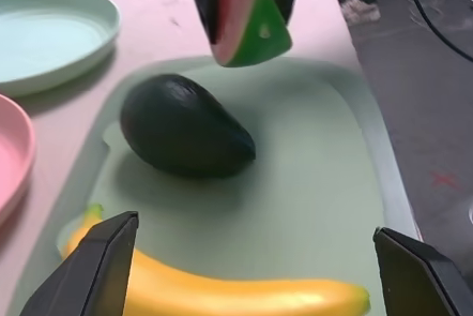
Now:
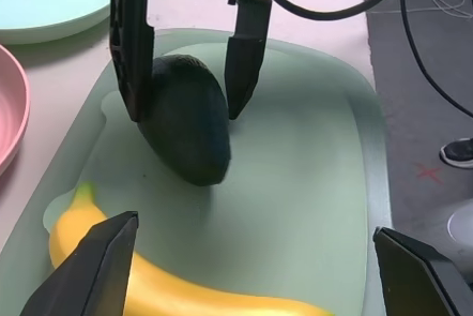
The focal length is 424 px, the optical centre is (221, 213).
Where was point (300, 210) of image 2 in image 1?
[311, 203]
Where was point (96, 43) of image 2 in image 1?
[93, 85]
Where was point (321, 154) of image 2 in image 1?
[324, 149]
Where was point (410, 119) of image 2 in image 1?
[413, 132]
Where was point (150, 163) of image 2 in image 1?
[156, 181]
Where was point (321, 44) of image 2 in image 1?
[308, 53]
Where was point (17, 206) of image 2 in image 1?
[30, 238]
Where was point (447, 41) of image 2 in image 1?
[436, 54]
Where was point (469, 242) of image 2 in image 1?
out of view
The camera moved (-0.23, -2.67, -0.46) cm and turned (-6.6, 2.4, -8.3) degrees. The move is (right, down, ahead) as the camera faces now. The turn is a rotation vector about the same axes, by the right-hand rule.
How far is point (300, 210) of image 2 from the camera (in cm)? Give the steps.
In image 1: (311, 203)
Lens distortion: small
Without the rotation = (311, 203) rotated by (6.6, -2.4, 8.3) degrees = (297, 166)
Disparity in y = 166 − 210 = -44 px
Pixels from centre = 166 − 213 = -47 px
Depth = (focal length × move down − pixels from centre × move ahead) ÷ disparity = (424 × (-2.67) − (-47) × (-0.46)) ÷ (-44) = (-1132.08 − 21.62) ÷ (-44) = -1153.7 ÷ (-44) = 26.2 cm
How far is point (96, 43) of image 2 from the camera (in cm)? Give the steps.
In image 1: (93, 85)
Lens distortion: small
Without the rotation = (93, 85) rotated by (6.6, -2.4, 8.3) degrees = (92, 8)
Disparity in y = 8 − 43 = -35 px
Pixels from centre = 8 − 213 = -205 px
Depth = (focal length × move down − pixels from centre × move ahead) ÷ disparity = (424 × (-2.67) − (-205) × (-0.46)) ÷ (-35) = (-1132.08 − 94.3) ÷ (-35) = -1226.38 ÷ (-35) = 35.0 cm
